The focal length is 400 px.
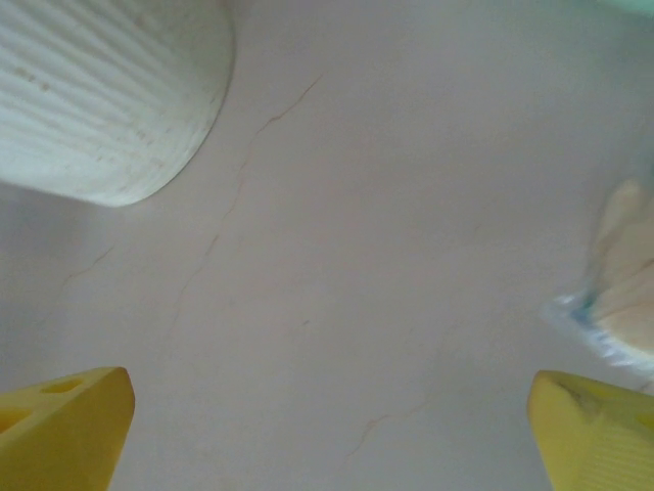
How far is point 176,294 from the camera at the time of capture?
0.30 m

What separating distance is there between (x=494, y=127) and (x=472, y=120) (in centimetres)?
1.3

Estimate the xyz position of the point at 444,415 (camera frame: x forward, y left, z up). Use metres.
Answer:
(0.195, -0.058, -0.083)

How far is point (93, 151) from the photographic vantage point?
25.7 cm

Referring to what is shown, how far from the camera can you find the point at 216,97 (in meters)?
0.31

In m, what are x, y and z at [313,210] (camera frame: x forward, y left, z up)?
(0.256, 0.008, 0.022)

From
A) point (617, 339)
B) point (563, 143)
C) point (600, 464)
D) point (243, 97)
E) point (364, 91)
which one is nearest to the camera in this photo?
point (600, 464)

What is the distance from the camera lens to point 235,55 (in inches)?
12.71

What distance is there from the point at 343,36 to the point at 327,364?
0.710 feet

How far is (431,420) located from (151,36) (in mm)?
280

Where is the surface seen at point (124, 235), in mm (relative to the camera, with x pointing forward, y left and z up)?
(345, 173, 8)

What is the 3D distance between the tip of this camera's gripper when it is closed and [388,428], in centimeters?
13.1

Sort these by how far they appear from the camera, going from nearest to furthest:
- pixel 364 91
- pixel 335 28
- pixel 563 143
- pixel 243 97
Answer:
pixel 563 143, pixel 364 91, pixel 335 28, pixel 243 97

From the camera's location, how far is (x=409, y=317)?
0.699 ft

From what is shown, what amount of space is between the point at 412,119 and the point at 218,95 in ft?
0.53

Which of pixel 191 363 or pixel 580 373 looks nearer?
pixel 580 373

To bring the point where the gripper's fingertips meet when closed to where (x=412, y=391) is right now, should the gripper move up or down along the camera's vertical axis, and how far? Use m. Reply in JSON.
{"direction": "down", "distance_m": 0.041}

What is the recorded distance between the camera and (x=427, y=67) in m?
0.24

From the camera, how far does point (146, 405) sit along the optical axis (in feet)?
0.96

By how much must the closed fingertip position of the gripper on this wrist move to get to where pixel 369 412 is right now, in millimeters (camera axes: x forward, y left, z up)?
(119, -22, -55)

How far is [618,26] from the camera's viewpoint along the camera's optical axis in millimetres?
193

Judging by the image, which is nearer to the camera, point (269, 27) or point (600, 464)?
point (600, 464)

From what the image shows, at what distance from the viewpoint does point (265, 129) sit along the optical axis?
0.29 meters

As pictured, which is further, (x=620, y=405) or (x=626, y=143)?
(x=626, y=143)

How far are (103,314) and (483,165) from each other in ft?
1.03

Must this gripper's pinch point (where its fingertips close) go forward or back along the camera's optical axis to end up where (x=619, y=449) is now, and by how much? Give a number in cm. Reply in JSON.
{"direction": "back", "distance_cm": 2.8}

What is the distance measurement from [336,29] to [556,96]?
15.4 cm
